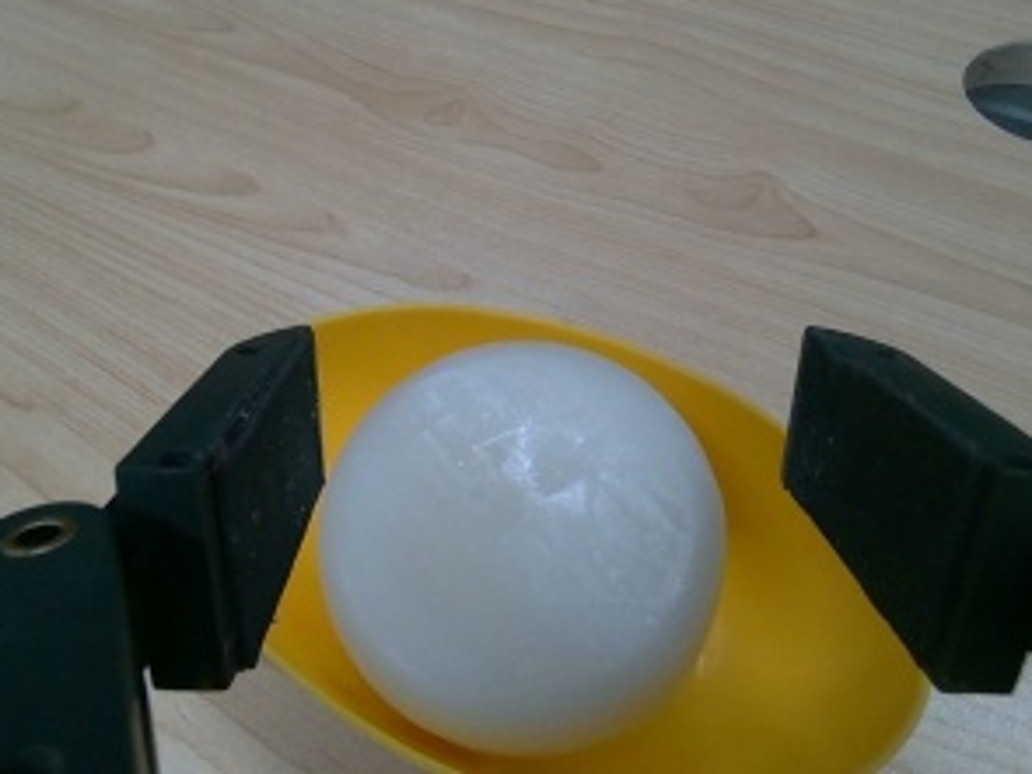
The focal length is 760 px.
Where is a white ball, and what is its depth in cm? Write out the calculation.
Position in the image: (522, 551)
Edges: (323, 548), (722, 548)
Size in pixels = 722 - 323 = 399 px
Real size: about 6.1 cm
Distance from the camera = focal length * real size / size in pixels = 760 * 6.1 / 399 = 11.6 cm
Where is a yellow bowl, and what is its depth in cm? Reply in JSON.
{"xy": [799, 695], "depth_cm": 11.9}
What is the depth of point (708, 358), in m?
0.200
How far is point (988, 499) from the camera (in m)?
0.069
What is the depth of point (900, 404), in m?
0.080
